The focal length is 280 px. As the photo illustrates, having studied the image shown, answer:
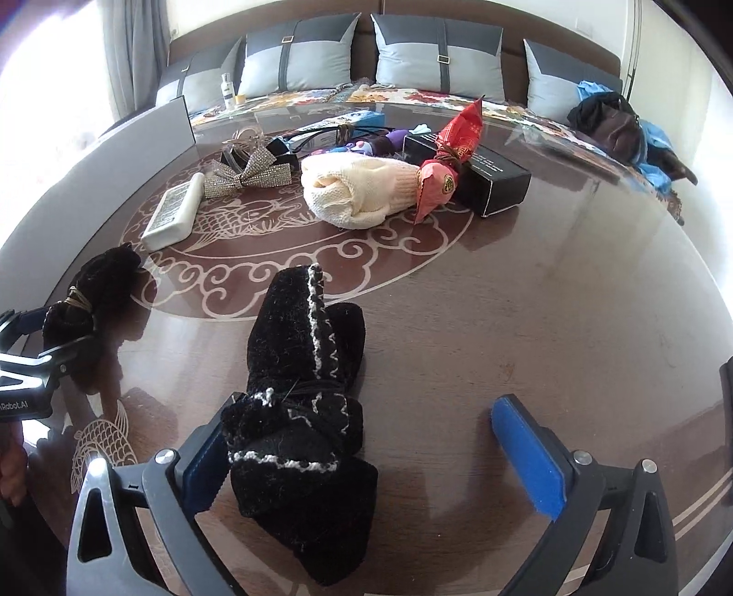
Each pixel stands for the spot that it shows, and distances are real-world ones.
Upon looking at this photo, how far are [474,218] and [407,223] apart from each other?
0.05m

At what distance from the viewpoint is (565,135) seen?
68.2 centimetres

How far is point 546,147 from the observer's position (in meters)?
0.33

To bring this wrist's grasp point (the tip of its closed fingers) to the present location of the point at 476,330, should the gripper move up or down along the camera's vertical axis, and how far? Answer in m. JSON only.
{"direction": "up", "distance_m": 0.029}

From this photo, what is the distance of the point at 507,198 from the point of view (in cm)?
18.8

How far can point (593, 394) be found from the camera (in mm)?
111

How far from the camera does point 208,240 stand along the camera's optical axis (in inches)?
7.19

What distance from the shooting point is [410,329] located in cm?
13.7

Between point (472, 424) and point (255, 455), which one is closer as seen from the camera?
point (255, 455)

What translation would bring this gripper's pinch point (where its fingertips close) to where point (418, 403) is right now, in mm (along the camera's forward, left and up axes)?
(-14, -19, -1)

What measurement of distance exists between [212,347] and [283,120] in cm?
42.8

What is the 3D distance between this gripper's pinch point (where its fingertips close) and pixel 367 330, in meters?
0.03

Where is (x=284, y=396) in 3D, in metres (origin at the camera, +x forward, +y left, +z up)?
(0.078, 0.025, -0.024)

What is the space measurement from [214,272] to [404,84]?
46.13 inches

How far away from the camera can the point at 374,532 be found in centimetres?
8.3

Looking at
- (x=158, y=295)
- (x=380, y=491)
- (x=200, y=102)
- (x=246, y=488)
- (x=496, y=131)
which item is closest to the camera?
(x=246, y=488)

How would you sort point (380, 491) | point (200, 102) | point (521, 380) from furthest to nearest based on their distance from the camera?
point (200, 102) → point (521, 380) → point (380, 491)

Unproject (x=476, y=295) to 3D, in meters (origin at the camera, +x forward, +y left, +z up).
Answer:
(0.149, -0.058, 0.011)

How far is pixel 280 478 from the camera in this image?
62mm

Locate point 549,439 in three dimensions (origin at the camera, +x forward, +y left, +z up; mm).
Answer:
(70, -57, -40)

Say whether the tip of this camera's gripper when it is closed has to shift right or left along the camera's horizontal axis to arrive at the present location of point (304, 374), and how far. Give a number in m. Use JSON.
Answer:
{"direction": "left", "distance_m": 0.022}

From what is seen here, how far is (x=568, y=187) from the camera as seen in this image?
24.9cm

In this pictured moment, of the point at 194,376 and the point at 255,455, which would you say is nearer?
the point at 255,455

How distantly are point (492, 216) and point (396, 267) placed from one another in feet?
0.33

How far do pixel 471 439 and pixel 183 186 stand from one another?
307 millimetres

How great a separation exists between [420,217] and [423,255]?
0.03 metres

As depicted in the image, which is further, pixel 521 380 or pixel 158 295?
pixel 158 295
